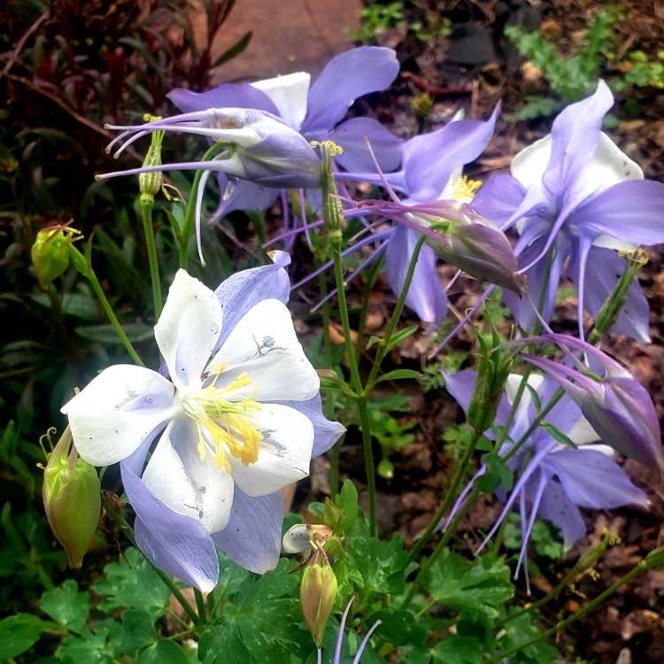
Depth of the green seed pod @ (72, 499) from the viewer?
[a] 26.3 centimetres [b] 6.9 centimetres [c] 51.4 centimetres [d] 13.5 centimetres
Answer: a
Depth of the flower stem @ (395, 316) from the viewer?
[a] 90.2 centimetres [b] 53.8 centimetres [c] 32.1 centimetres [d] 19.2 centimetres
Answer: c
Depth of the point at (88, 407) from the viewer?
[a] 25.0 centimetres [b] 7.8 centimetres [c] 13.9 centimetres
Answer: a
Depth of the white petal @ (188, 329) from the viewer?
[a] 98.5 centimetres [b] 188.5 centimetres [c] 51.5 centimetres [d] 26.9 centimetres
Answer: d
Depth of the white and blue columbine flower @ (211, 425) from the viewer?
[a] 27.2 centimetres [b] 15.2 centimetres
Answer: a
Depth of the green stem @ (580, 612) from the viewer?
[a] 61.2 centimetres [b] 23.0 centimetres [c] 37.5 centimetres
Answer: c
